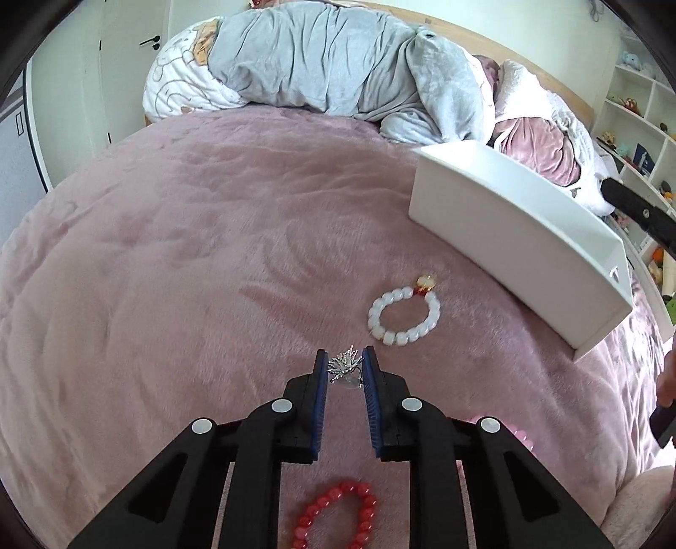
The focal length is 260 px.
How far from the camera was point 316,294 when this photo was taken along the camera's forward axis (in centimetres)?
22.9

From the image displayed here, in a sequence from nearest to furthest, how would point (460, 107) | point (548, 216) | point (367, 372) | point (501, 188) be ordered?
point (367, 372)
point (548, 216)
point (501, 188)
point (460, 107)

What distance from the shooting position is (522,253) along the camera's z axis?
216mm

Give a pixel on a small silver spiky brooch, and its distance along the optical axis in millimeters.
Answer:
(344,364), 125 millimeters

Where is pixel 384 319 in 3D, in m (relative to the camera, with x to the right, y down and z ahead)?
(0.038, 0.024, 0.221)

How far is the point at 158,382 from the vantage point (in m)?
0.15

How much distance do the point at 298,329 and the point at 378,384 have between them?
123 mm

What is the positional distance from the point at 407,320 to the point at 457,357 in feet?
0.18

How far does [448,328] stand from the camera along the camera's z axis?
21.5cm

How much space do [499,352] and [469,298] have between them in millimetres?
63

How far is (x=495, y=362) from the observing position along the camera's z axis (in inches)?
7.61

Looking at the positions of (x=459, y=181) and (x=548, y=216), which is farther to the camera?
(x=548, y=216)

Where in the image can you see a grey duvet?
[338, 63]

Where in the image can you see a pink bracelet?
(520,433)

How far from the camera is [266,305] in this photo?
0.22m

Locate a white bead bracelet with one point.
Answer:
[404,315]

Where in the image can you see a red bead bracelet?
(338,520)

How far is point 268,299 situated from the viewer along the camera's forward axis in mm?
220

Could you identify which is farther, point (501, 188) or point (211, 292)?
point (501, 188)

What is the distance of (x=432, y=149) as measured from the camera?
0.26 metres

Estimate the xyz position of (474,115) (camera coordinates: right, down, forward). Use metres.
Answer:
(0.311, -0.410, 0.441)

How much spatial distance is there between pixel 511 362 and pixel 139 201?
1.653 ft
